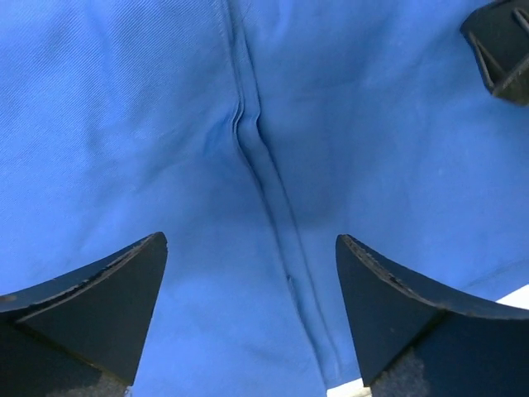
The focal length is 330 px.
Question: How far is the blue cloth at pixel (254, 130) beyond where the jaws currently end, along the gripper axis in inches?
Answer: 2.3

